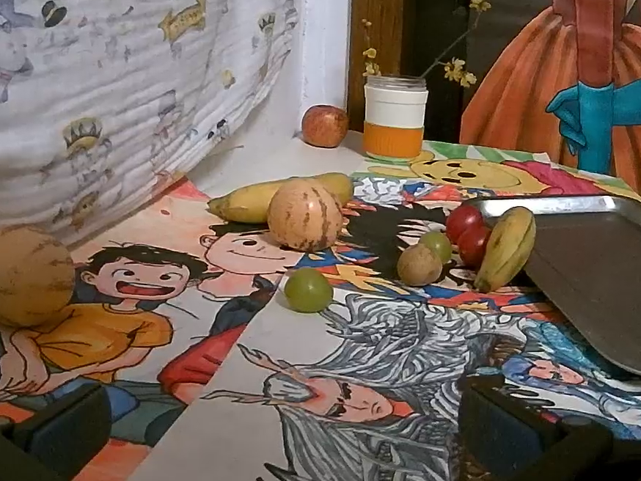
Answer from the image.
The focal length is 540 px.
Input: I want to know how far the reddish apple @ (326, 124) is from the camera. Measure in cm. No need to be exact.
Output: 72
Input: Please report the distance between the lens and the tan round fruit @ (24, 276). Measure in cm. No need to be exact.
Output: 23
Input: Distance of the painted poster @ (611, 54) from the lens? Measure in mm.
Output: 812
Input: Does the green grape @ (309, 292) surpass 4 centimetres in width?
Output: No.
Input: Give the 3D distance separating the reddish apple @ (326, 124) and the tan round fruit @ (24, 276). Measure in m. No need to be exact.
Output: 0.55
